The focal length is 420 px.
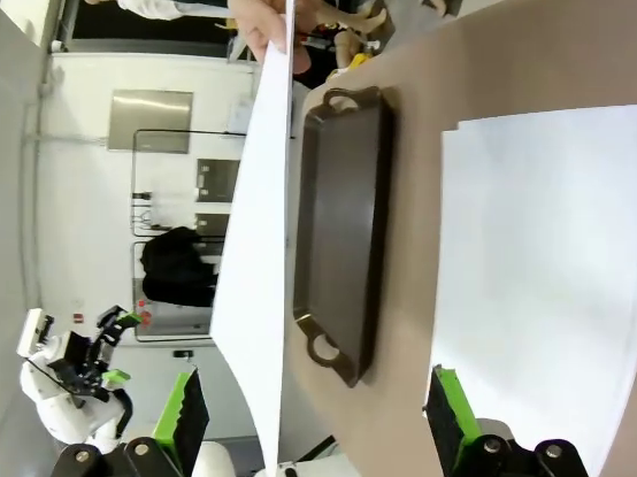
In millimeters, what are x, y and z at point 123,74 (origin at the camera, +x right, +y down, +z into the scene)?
(-1982, -1701, 3695)

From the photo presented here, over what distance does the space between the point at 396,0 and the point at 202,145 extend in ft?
8.620

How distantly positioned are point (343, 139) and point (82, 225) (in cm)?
399.7

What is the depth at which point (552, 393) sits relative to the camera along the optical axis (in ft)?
0.837

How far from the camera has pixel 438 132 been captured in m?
0.399

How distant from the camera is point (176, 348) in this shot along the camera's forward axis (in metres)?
4.242

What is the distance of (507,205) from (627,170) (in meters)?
0.115

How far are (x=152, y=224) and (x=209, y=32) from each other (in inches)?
82.85

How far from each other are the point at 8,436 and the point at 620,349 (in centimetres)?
391.2

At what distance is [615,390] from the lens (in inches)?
8.05

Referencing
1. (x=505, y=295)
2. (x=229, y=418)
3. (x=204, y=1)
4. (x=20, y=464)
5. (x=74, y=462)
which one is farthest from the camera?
(x=229, y=418)

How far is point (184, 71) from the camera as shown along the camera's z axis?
3.884 m

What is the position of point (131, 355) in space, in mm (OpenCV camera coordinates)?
(-2069, 1282, 4140)

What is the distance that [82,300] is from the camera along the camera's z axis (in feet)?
12.712

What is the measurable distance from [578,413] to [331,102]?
0.539 m

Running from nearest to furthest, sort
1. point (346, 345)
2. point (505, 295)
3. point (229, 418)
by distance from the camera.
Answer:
point (505, 295), point (346, 345), point (229, 418)

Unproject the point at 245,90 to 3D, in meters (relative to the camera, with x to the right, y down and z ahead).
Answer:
(-0.756, -1.551, 4.099)

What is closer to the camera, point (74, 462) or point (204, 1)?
point (74, 462)

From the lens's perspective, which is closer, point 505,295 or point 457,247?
point 505,295

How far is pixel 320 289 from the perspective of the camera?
0.706 m

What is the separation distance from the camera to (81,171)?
12.127 ft

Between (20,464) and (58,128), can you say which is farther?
(58,128)

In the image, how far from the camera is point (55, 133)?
3.556m
